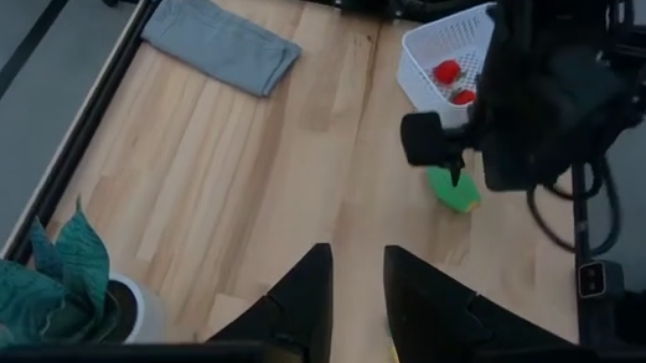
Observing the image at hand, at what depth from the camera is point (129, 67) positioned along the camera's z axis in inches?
26.16

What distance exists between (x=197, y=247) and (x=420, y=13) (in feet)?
1.81

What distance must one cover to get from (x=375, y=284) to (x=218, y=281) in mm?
206

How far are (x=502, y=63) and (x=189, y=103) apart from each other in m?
0.47

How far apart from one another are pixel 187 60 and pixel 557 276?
65.0cm

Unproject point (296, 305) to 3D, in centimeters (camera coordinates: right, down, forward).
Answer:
(-0.5, 2.2, 6.9)

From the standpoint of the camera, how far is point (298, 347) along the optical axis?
56 mm

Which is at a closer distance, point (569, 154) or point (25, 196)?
point (569, 154)

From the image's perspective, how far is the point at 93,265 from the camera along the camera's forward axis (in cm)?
34.8

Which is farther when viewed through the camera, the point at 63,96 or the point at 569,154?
the point at 63,96

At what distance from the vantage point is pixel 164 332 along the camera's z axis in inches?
19.26

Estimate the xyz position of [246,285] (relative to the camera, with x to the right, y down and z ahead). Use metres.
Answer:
(-0.101, 0.137, 0.520)

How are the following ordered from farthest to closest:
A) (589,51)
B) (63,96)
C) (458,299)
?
1. (63,96)
2. (589,51)
3. (458,299)

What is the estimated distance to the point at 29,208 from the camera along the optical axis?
1.754ft

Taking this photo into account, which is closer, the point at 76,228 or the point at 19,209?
the point at 76,228

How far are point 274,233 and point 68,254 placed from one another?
0.847 feet

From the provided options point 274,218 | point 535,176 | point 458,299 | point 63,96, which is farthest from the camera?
point 63,96

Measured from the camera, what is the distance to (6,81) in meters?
1.65

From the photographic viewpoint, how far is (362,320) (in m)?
0.51

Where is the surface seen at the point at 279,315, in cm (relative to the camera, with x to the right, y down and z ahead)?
(-0.7, 2.2, 6.5)

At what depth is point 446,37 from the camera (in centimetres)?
65.2

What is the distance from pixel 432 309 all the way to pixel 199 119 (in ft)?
1.99

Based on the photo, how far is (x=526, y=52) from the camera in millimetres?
310
